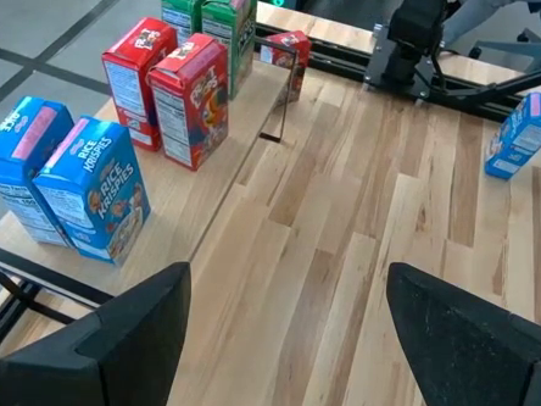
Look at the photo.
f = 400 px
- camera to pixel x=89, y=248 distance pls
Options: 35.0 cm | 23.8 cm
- 35.0 cm
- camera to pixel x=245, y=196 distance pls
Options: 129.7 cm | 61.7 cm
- 61.7 cm
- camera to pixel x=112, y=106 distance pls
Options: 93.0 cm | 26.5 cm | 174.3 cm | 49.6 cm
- 49.6 cm
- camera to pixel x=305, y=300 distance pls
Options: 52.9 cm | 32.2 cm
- 52.9 cm
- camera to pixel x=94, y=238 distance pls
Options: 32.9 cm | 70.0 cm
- 32.9 cm
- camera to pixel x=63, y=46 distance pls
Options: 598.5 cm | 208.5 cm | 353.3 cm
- 208.5 cm
